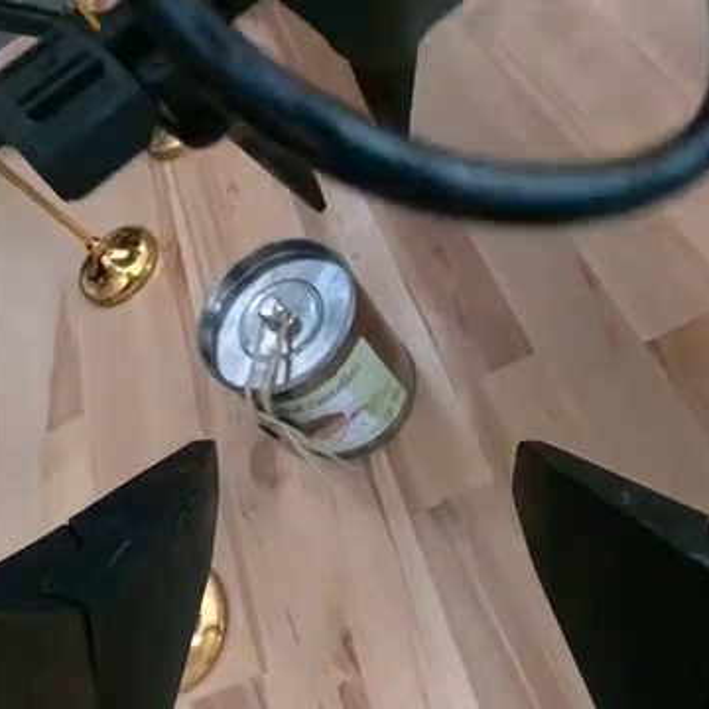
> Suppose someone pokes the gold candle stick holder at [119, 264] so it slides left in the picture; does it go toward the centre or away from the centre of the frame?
away from the centre
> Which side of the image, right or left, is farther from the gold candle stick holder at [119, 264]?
right
